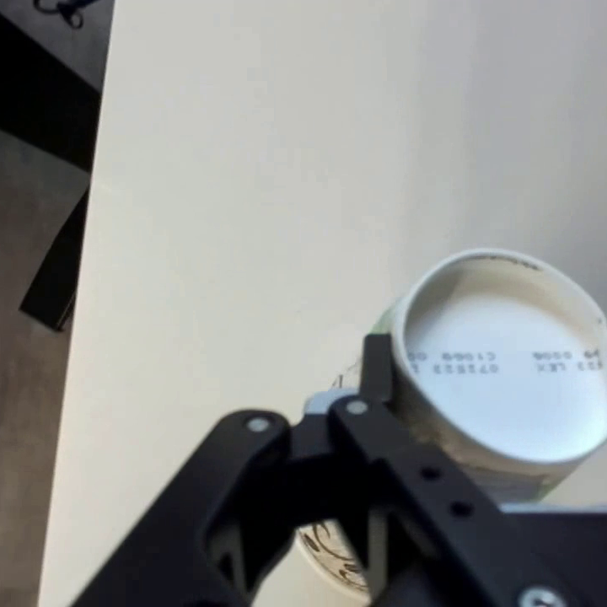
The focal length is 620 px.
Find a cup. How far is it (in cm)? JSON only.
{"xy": [511, 394], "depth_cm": 15.1}
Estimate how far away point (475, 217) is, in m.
0.277
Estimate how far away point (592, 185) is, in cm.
27.8
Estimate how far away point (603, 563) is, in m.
0.085
